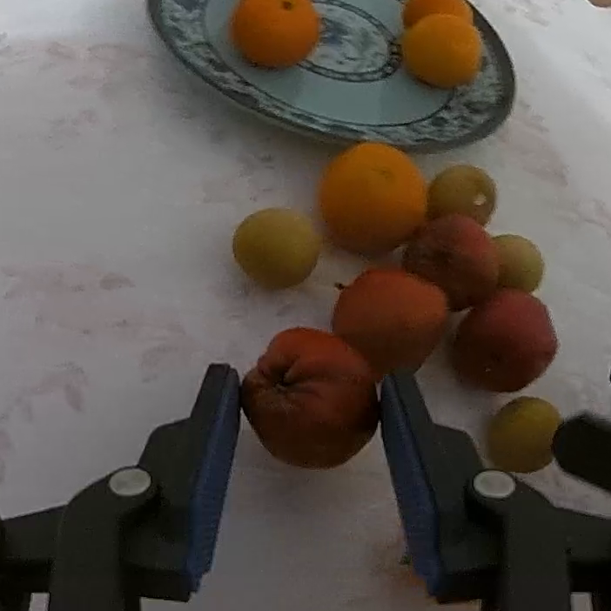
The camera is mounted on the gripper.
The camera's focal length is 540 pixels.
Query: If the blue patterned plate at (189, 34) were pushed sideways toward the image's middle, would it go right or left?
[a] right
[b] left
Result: a
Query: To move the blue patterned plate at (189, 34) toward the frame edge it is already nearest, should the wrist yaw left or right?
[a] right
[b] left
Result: a
